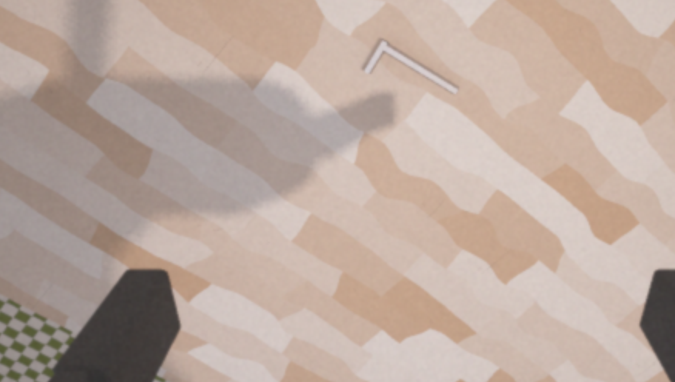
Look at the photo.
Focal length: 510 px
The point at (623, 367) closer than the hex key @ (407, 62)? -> No.
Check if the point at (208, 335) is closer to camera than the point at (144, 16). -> No.
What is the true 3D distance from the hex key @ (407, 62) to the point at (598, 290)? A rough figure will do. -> Approximately 19 centimetres.
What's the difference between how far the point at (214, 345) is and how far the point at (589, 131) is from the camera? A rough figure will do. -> Approximately 10 centimetres.
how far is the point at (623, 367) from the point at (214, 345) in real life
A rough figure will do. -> Approximately 28 centimetres.
